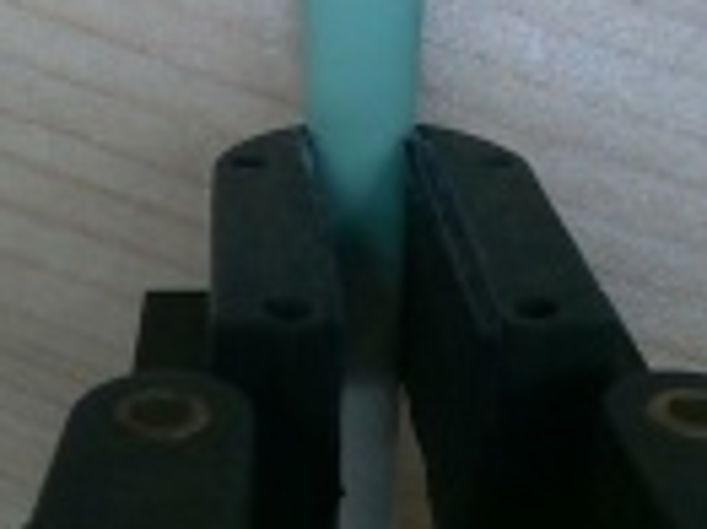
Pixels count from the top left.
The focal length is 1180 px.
Does the point at (62,520) fall at a range of less than 30 mm from the camera?
Answer:
nope
How far away does the point at (439,224) sit from the point where this was shot?
Answer:
89 mm
How much is the distance from the point at (450,369) to the point at (62,520)?
Answer:
34 mm
Quick check: how far is the point at (439,224) from the point at (472,310)?
Answer:
12 mm
What is the depth value of the point at (472,310)?
Answer:
79 mm
Estimate depth: the point at (450,369).
Answer:
86 mm
From the camera's point of view, is the point at (89,240) more than 200 mm away?
Answer:
nope
Please report the distance between the lens and the point at (51,45).
Answer:
120 mm
